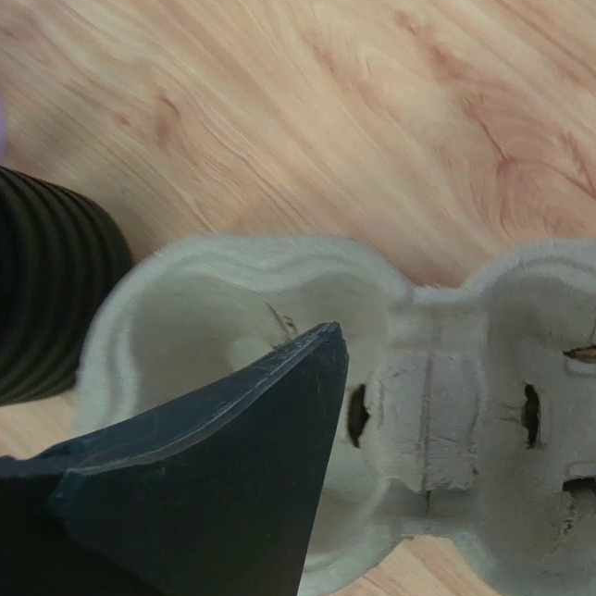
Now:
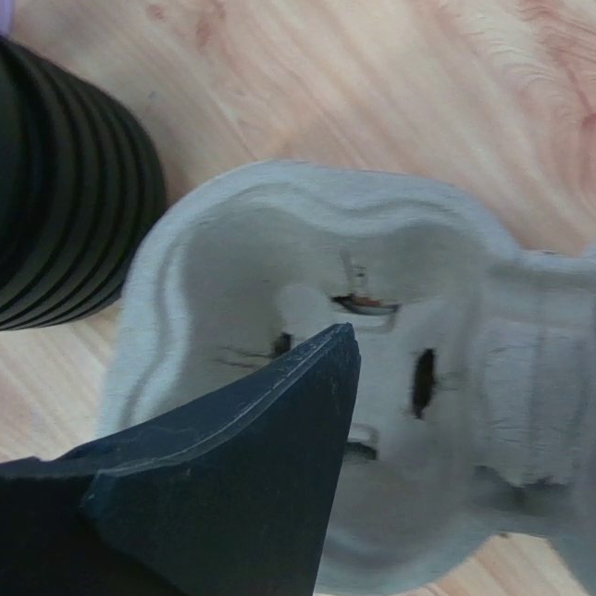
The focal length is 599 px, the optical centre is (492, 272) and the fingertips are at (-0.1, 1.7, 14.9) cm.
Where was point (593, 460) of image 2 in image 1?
[510, 468]
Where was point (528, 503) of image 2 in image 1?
[434, 508]
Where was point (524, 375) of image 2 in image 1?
[417, 394]
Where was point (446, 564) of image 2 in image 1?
[357, 567]
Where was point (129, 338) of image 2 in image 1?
[86, 398]
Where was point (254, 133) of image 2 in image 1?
[212, 212]
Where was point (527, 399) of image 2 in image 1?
[419, 415]
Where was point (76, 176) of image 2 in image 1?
[43, 268]
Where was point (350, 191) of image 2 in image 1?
[264, 253]
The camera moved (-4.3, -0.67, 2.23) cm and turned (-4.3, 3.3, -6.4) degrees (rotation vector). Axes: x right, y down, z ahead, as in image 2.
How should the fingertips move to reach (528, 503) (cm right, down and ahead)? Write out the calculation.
In image 1: (434, 508)
Lens distortion: small
Corrected for the turn = (434, 508) rotated by (4.3, -3.3, 6.4) degrees = (378, 450)
Disparity in x = 378 - 528 = -150 px
Pixels from centre = 378 - 492 = -114 px
Depth = (focal length * move right - pixels from centre * move ahead) / disparity = (599 * (-4.3) - (-114) * 2.23) / (-150) = (-2575.7 - (-254.22)) / (-150) = -2321.48 / (-150) = 15.5 cm
Right of the camera = (x - centre x) * depth / focal length = (528 - 492) * 15.5 / 599 = 0.9 cm
Down from the camera = (y - centre y) * depth / focal length = (503 - 272) * 15.5 / 599 = 6.0 cm
Offset = (right, down, depth) - fingertips = (0.9, 6.0, 15.5) - (-0.1, 1.7, 14.9) = (1.0, 4.3, 0.6) cm
Between the fingers? no
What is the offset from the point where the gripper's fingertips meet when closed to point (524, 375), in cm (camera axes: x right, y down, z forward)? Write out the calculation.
In image 1: (417, 394)
Lens distortion: small
Corrected for the turn = (417, 394) rotated by (4.3, -3.3, 6.4) degrees = (372, 338)
Disparity in x = 372 - 524 = -152 px
Pixels from centre = 372 - 492 = -120 px
Depth = (focal length * move right - pixels from centre * move ahead) / disparity = (599 * (-4.3) - (-120) * 2.23) / (-152) = (-2575.7 - (-267.6)) / (-152) = -2308.1 / (-152) = 15.2 cm
Right of the camera = (x - centre x) * depth / focal length = (524 - 492) * 15.2 / 599 = 0.8 cm
Down from the camera = (y - centre y) * depth / focal length = (375 - 272) * 15.2 / 599 = 2.6 cm
Offset = (right, down, depth) - fingertips = (0.8, 2.6, 15.2) - (-0.1, 1.7, 14.9) = (0.9, 0.9, 0.3) cm
Between the fingers? yes
